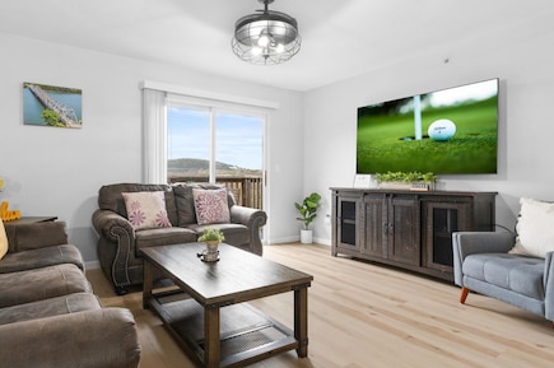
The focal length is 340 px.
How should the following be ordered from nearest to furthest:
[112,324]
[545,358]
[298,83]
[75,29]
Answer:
[112,324]
[545,358]
[75,29]
[298,83]

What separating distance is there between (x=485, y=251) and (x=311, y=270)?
5.29 ft

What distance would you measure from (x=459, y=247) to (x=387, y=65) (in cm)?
245

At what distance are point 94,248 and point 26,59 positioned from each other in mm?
2093

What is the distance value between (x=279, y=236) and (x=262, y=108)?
1.97 m

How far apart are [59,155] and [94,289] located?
58.0 inches

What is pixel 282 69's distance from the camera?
432cm

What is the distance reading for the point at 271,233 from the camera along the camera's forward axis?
5230 millimetres

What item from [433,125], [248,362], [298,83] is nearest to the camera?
[248,362]

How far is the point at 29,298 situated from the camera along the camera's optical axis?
1.53 m

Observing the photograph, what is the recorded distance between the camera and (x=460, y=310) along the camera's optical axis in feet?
9.18

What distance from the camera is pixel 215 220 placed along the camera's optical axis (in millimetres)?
3769

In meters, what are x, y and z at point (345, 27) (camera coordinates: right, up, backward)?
(0.62, 1.47, -3.19)

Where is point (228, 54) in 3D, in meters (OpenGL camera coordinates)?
(-0.56, 1.47, -3.73)

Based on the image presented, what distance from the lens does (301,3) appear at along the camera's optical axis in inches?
106

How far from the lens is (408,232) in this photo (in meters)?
3.71

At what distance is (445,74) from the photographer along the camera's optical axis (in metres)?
3.85

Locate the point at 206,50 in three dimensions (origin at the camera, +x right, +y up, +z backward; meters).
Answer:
(-0.78, 1.47, -3.60)

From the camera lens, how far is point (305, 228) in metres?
5.38

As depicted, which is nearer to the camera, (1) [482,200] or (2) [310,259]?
(1) [482,200]

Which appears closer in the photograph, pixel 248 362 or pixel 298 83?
pixel 248 362

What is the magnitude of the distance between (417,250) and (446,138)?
47.8 inches

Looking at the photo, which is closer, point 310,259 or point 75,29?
point 75,29
